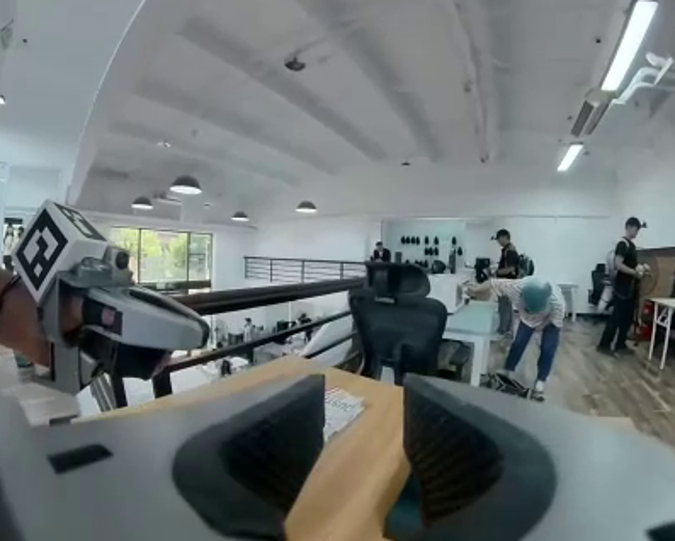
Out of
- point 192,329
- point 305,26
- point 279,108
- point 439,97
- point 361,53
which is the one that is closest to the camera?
point 192,329

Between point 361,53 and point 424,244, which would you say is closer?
point 361,53

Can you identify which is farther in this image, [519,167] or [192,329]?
[519,167]

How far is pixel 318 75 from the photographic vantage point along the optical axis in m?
3.001

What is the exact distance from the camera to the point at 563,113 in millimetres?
2574

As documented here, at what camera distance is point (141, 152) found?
15.313ft

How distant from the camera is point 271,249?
6214 mm

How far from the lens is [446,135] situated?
430.8 centimetres

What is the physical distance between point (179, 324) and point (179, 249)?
7.068 m

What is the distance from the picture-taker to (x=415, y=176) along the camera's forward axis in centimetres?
572.4

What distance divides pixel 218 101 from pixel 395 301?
4288 millimetres

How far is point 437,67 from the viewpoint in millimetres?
2523

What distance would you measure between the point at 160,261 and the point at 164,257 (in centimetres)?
12.3

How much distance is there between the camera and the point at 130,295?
0.204m

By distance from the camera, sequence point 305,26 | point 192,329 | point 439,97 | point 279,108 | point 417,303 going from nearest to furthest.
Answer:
point 192,329, point 417,303, point 305,26, point 439,97, point 279,108

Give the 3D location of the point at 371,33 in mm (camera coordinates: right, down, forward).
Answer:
(312, -2582, 2127)

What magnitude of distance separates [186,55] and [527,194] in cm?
651.3

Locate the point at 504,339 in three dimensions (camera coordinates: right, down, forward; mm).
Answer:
(2538, 1098, 3402)

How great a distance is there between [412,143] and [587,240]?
13.900 feet

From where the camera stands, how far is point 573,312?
389.1cm

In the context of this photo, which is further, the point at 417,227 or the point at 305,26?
the point at 417,227

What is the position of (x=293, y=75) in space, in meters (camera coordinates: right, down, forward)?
(-0.676, -2.711, 3.029)

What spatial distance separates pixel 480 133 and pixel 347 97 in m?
2.380
